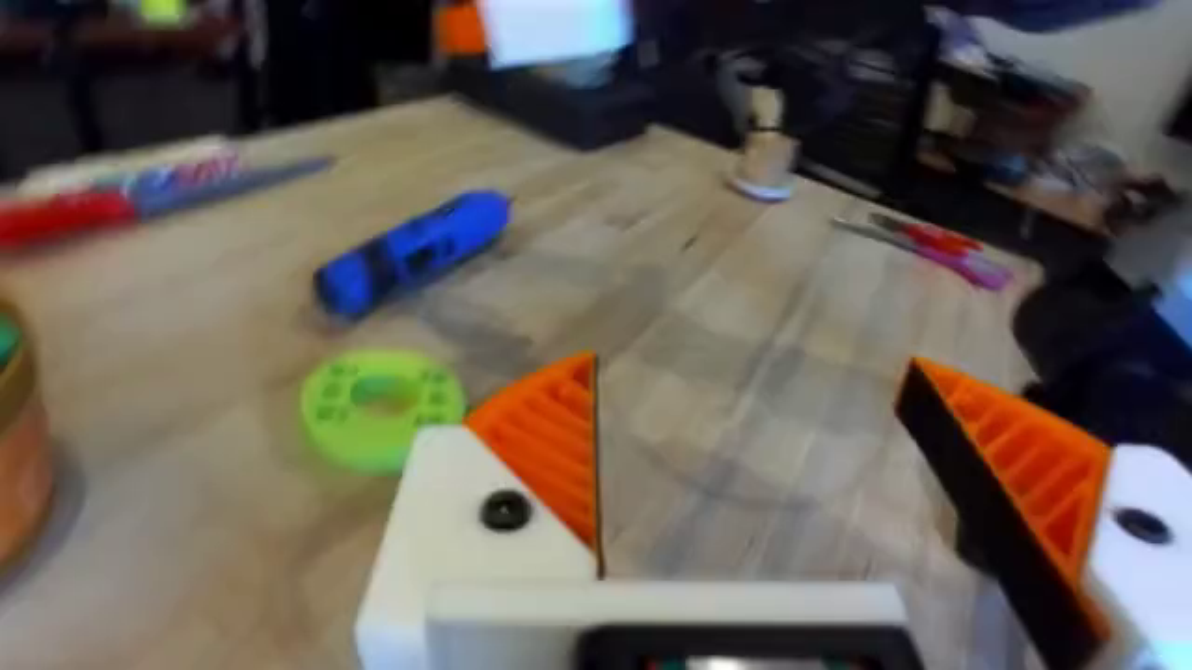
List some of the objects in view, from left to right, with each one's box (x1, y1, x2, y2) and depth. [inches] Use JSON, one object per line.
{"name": "green plastic disc", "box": [302, 350, 466, 473], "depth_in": 15.2}
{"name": "blue cylindrical tool", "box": [315, 192, 510, 320], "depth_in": 19.2}

